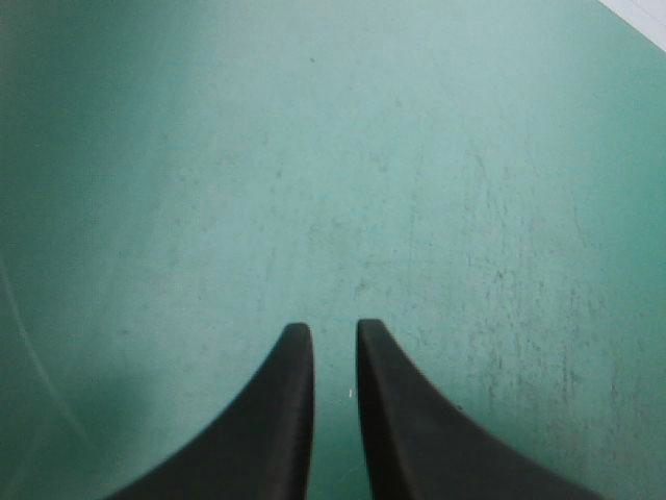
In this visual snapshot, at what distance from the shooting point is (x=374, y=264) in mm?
309

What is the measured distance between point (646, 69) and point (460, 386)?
1.467ft

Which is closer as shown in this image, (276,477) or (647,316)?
(276,477)

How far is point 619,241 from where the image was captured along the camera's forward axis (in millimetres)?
441

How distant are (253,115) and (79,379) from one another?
6.42 inches

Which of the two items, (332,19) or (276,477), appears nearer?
(276,477)

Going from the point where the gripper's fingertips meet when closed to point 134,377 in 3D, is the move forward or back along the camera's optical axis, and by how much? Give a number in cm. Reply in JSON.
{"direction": "forward", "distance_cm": 10.9}

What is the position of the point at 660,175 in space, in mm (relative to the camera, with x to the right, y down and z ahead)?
(323, -47, 507)

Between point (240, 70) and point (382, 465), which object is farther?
point (240, 70)

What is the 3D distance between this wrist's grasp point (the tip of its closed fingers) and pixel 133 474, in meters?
0.15

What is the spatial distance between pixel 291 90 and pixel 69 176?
138 millimetres

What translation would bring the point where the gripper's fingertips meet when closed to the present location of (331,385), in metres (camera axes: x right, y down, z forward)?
(0.000, 0.054, 0.153)

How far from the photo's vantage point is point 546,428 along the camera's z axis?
338mm

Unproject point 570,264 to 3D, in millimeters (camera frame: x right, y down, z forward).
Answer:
(186, 31, 400)

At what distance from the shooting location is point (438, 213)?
0.35 m

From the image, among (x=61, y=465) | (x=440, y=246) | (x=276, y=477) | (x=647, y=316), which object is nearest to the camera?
(x=276, y=477)

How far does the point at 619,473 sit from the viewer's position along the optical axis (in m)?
0.36

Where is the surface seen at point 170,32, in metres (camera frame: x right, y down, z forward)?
(-0.088, -0.106, 0.286)

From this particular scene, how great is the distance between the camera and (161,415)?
0.23 meters

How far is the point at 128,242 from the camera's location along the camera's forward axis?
24.4cm

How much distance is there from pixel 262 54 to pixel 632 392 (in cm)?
36.0

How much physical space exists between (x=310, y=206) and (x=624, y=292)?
28.8cm

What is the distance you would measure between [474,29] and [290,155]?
224mm

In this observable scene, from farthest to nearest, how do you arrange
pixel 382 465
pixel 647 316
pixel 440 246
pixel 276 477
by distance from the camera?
pixel 647 316, pixel 440 246, pixel 382 465, pixel 276 477

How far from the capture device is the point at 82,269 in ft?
0.76

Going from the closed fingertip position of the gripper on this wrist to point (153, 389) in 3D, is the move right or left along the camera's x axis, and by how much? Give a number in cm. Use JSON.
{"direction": "left", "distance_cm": 8.0}

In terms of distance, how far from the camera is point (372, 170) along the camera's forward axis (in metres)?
0.33
